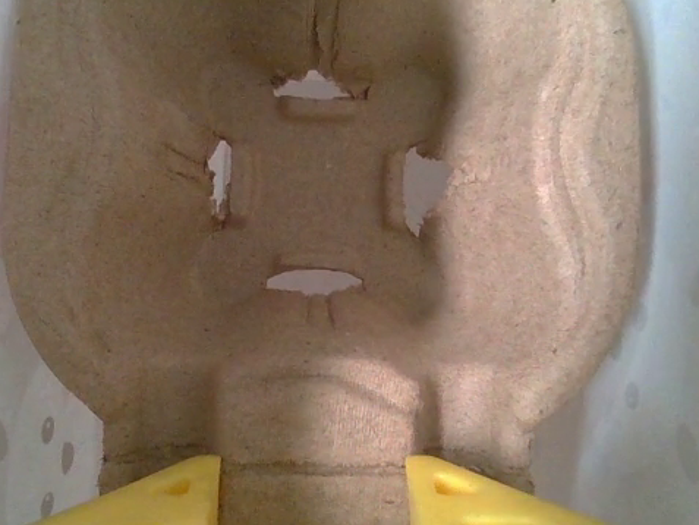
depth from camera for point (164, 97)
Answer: Maybe 10.8 centimetres.
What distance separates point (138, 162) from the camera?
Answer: Maybe 10.0 centimetres.
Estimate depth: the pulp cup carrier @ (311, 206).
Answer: About 12.5 centimetres.
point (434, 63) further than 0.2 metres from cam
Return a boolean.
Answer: False
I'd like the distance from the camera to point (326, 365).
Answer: 9.0 centimetres from the camera.
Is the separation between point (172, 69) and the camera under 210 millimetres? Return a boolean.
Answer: True
